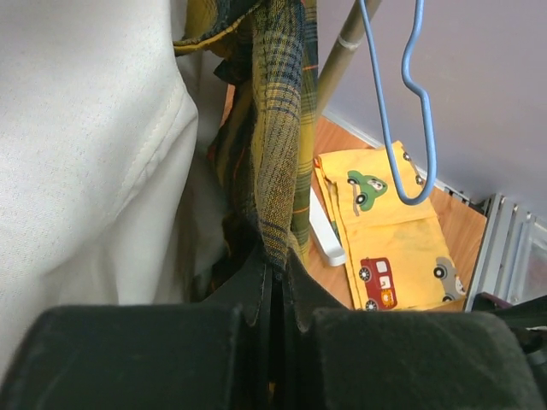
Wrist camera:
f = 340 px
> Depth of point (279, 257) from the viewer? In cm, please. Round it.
11cm from the camera.
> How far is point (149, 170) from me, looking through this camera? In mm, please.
Around 126mm.
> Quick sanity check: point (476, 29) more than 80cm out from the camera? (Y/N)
N.
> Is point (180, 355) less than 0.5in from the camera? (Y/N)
N.
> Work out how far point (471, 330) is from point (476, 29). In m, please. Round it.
Around 0.55m, point to point.
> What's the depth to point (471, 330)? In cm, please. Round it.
Its depth is about 3cm.
